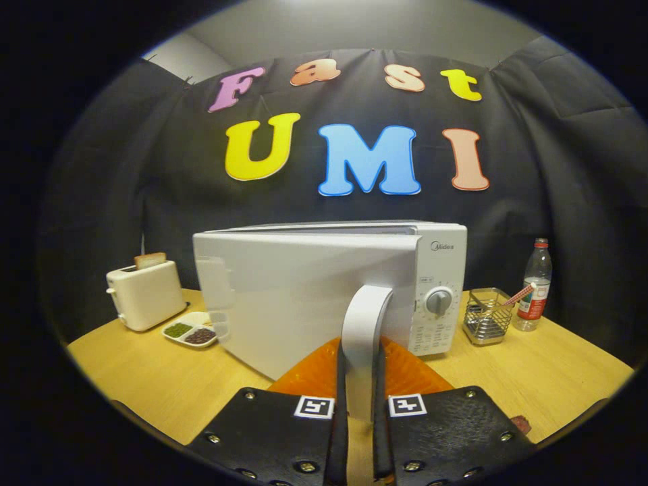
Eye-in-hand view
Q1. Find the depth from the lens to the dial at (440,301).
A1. Relative to the camera, the dial at (440,301) sits at a depth of 24.8 centimetres.

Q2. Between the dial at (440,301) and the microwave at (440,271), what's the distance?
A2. The distance separating the dial at (440,301) and the microwave at (440,271) is roughly 4.7 centimetres.

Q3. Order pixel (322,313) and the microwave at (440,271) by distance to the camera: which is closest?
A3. Between pixel (322,313) and the microwave at (440,271), the one closer to the camera is pixel (322,313).

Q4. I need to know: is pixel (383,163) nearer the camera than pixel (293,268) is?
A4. nope

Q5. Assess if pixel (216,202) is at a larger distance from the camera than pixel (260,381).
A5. yep

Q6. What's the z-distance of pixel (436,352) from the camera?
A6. The distance between the lens and pixel (436,352) is 27.1 centimetres.

